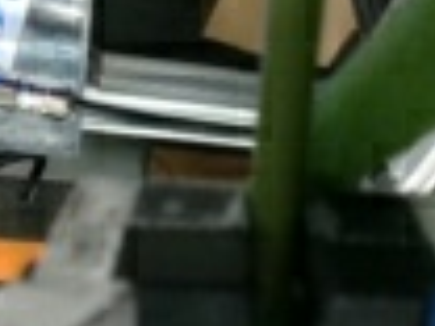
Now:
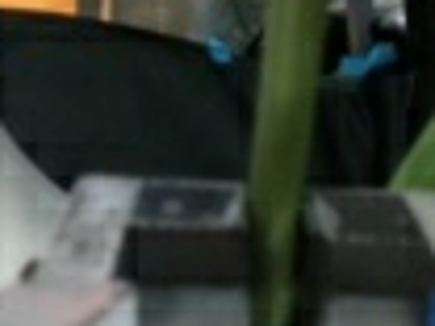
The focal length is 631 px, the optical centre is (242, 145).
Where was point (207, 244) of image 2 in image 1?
on the gripper
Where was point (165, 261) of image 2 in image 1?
on the gripper
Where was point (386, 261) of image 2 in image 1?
on the gripper
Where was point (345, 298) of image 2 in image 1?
on the gripper
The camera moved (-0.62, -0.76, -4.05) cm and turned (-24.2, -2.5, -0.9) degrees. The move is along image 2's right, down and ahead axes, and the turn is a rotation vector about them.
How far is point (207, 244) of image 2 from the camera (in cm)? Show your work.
Same point in image 1: it moves with the camera, so can't triangulate
Depth by eye ≈ 6.2 cm
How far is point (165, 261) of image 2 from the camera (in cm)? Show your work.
Same point in image 1: it moves with the camera, so can't triangulate
Depth by eye ≈ 6.1 cm
